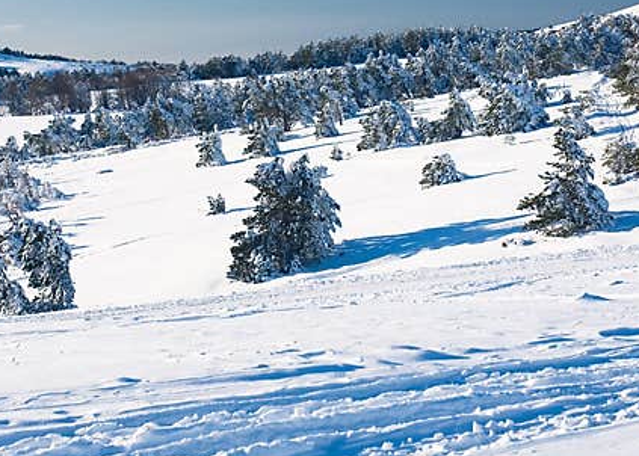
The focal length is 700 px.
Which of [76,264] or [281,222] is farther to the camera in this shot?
[76,264]

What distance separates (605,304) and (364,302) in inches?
186

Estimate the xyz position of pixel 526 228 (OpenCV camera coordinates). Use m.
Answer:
(9.63, 0.00, 32.31)

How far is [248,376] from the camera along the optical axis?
878 cm

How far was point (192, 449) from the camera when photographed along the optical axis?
668cm

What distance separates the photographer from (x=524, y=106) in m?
63.2

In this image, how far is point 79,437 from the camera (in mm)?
6987

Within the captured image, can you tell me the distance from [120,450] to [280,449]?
1446 millimetres

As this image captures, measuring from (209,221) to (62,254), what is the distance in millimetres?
16517

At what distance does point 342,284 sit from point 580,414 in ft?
39.9

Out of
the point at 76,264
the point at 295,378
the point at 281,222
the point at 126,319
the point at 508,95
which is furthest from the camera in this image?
the point at 508,95

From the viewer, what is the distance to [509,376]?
27.1 feet

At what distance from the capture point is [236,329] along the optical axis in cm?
1196

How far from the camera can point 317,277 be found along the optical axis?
28.9 m

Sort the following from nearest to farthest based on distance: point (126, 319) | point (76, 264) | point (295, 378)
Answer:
1. point (295, 378)
2. point (126, 319)
3. point (76, 264)

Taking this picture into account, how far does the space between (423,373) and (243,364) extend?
7.76 feet

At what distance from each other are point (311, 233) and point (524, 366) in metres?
24.4

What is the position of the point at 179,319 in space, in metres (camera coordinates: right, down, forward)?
(-2.65, 1.70, 13.79)

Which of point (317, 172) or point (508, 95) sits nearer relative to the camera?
point (317, 172)

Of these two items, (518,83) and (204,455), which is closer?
(204,455)

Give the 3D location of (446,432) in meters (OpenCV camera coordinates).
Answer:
(1.21, 1.92, 6.81)

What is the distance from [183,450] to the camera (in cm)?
666

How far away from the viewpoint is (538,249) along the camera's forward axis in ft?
92.1
